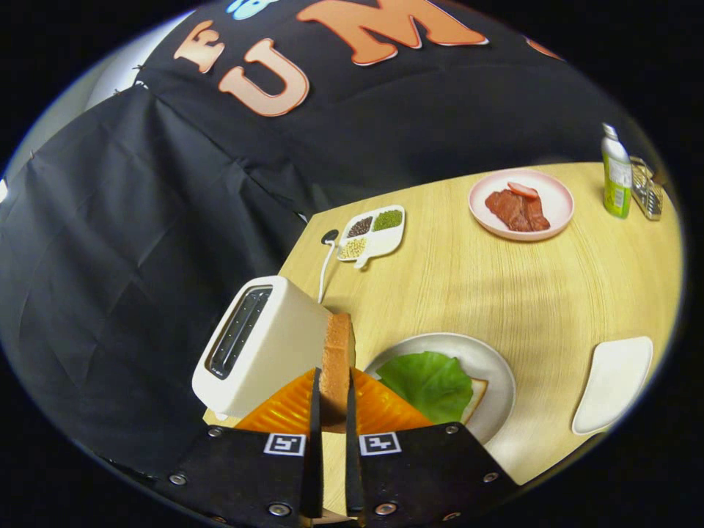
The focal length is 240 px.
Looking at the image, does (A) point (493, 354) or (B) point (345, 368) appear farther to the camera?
(A) point (493, 354)

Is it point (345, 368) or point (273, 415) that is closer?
point (273, 415)

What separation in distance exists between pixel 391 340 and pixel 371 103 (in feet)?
2.09

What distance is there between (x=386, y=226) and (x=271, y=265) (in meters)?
0.67

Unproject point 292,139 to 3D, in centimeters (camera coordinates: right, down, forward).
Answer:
(-19.6, -50.1, 71.8)

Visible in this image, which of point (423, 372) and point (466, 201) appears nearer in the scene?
point (423, 372)

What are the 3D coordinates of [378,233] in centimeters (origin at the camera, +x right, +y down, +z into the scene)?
(5.7, -7.5, 51.4)

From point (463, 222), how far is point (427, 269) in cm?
13.6

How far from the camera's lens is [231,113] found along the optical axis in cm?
63.7

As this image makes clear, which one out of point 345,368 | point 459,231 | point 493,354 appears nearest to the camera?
point 345,368

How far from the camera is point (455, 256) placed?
0.38 meters

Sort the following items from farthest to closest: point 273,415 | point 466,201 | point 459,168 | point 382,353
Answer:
point 459,168 → point 466,201 → point 382,353 → point 273,415

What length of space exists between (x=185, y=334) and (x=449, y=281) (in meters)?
0.93

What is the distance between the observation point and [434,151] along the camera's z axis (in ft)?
1.86

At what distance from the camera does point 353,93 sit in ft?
1.58

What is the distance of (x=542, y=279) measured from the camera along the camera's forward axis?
0.855 ft

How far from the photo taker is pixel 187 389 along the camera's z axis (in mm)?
686

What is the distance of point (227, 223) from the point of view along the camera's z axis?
904 mm

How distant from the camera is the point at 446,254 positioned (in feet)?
1.30

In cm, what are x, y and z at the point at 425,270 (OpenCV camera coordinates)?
(12.6, 1.1, 39.9)

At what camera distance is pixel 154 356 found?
2.038 feet

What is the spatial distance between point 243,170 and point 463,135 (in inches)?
33.72

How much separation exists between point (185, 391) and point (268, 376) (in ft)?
2.83
